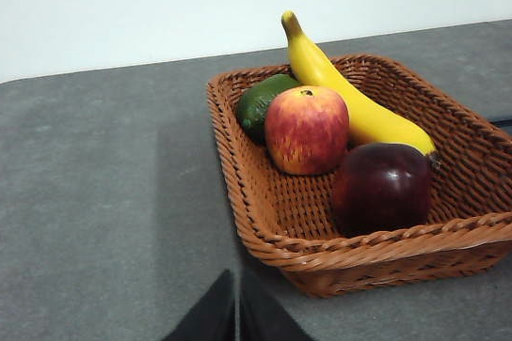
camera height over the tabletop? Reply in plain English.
The camera is at 20.9 cm.
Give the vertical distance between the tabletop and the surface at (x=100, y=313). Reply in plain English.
It's 0.0 cm up.
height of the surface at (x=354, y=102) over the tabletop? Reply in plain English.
It's 5.5 cm up.
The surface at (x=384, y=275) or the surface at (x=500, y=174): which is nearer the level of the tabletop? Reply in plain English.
The surface at (x=384, y=275) is lower.
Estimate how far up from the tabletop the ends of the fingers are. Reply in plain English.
The tips are 11.8 cm up.
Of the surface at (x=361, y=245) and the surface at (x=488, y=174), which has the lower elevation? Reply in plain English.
The surface at (x=488, y=174) is lower.
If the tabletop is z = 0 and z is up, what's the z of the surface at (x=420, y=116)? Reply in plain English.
It's 4.3 cm up.
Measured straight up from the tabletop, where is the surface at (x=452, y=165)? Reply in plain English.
It's 3.2 cm up.
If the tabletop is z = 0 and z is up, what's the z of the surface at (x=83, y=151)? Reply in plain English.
Its height is 0.0 cm.
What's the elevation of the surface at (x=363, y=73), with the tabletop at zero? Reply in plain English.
It's 4.7 cm up.
